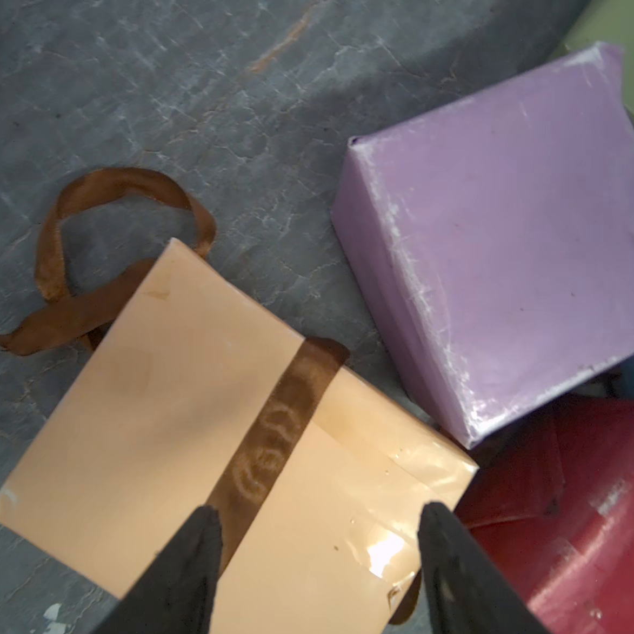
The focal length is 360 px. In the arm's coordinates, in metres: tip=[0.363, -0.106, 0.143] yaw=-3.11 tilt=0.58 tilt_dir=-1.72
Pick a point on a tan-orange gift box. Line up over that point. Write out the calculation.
Tan-orange gift box: at (131, 451)
Spot straight below the gripper: (296, 459)
Offset right in the image ~ -0.069 m
Offset up in the image ~ 0.005 m
Image right, in the arm's axes = (cos(yaw), sin(yaw)) = (cos(-3.11), sin(-3.11)) = (-1.000, -0.032)
Image up, in the arm's axes = (-sin(yaw), cos(yaw)) = (0.032, -1.000)
Move = offset right * image right + offset up * image up = -0.069 * (-1.000, -0.032) + 0.005 * (0.032, -1.000) = (0.069, -0.003) m
Target = tip + move = (0.363, -0.106) + (0.069, -0.003) = (0.432, -0.109) m
Distance to move = sqrt(0.069**2 + (-0.003)**2) = 0.069 m
Lined up already (within 0.02 m)? 0.069 >= 0.02, so no
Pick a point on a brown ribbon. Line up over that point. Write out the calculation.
Brown ribbon: at (73, 318)
Spot straight below the gripper: (296, 459)
Offset right in the image ~ -0.117 m
Offset up in the image ~ 0.061 m
Image right, in the arm's axes = (cos(yaw), sin(yaw)) = (cos(-3.11), sin(-3.11)) = (-1.000, -0.032)
Image up, in the arm's axes = (-sin(yaw), cos(yaw)) = (0.032, -1.000)
Move = offset right * image right + offset up * image up = -0.117 * (-1.000, -0.032) + 0.061 * (0.032, -1.000) = (0.119, -0.057) m
Target = tip + move = (0.363, -0.106) + (0.119, -0.057) = (0.482, -0.163) m
Distance to move = sqrt(0.119**2 + (-0.057)**2) = 0.132 m
Lined up already (within 0.02 m)? 0.132 >= 0.02, so no
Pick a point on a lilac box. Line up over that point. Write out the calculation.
Lilac box: at (505, 226)
Spot straight below the gripper: (296, 459)
Offset right in the image ~ 0.089 m
Offset up in the image ~ 0.093 m
Image right, in the arm's axes = (cos(yaw), sin(yaw)) = (cos(-3.11), sin(-3.11)) = (-1.000, -0.032)
Image up, in the arm's axes = (-sin(yaw), cos(yaw)) = (0.032, -1.000)
Move = offset right * image right + offset up * image up = 0.089 * (-1.000, -0.032) + 0.093 * (0.032, -1.000) = (-0.086, -0.096) m
Target = tip + move = (0.363, -0.106) + (-0.086, -0.096) = (0.277, -0.202) m
Distance to move = sqrt((-0.086)**2 + (-0.096)**2) = 0.129 m
Lined up already (within 0.02 m)? 0.129 >= 0.02, so no
